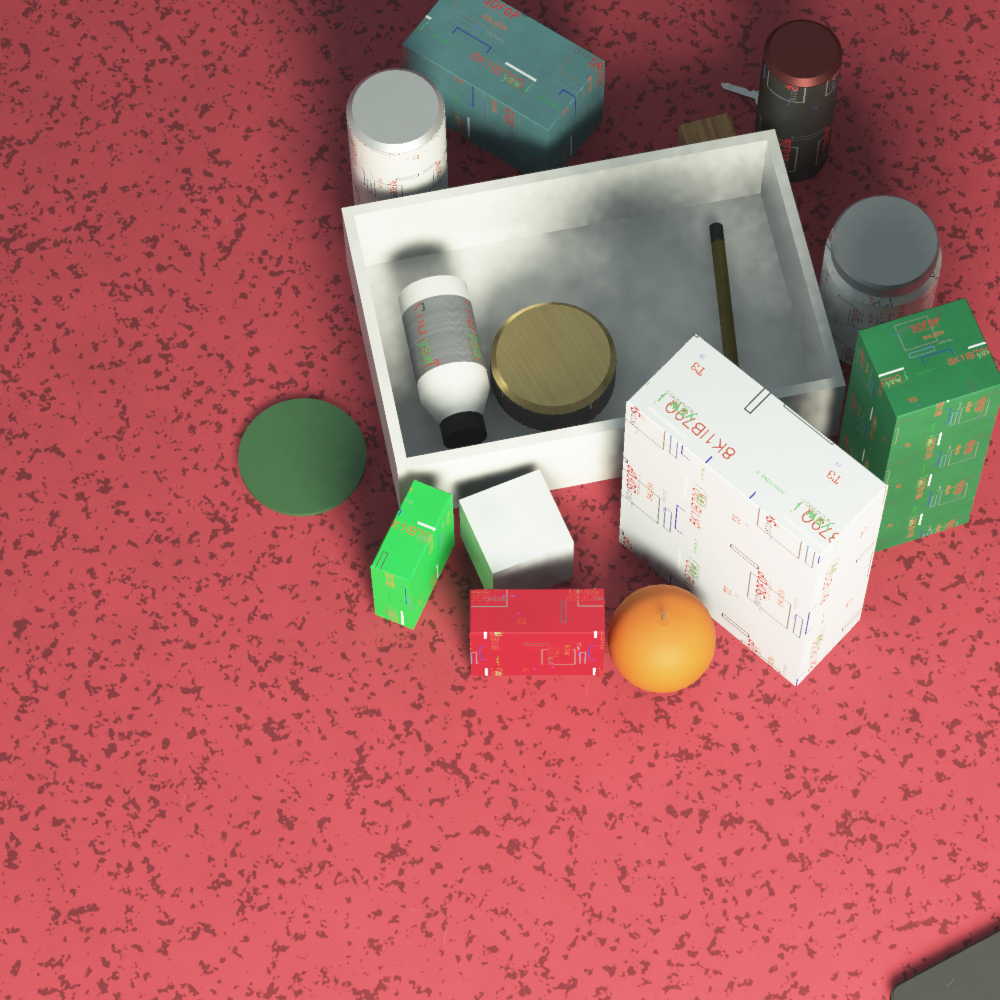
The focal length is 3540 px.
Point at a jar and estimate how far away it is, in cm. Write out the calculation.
Pixel: (878, 267)
Edges: (821, 272), (935, 290)
Size in the image = sqrt((935 - 821)^2 + (290 - 272)^2) = 115 px
Real size ≈ 7.6 cm
Depth = focal length * real size / size in the image = 3540 * 7.6 / 115 = 233.9 cm
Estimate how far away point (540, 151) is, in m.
2.437
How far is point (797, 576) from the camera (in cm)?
217.3
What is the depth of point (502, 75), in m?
2.424
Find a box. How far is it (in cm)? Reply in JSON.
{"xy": [413, 554], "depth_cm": 227.0}
